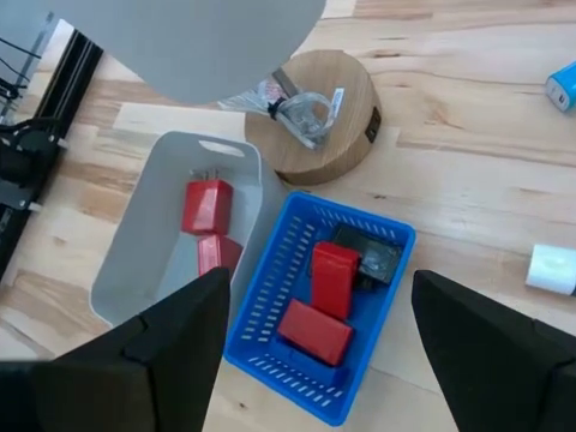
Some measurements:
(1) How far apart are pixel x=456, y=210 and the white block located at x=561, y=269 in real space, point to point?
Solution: Best guess: 9.1 cm.
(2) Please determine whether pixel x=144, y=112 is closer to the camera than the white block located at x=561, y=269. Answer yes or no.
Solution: No
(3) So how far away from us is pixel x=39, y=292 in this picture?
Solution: Around 54.3 cm.
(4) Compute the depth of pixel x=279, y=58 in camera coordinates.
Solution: About 23.4 cm from the camera.
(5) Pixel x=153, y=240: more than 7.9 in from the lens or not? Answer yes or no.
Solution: Yes
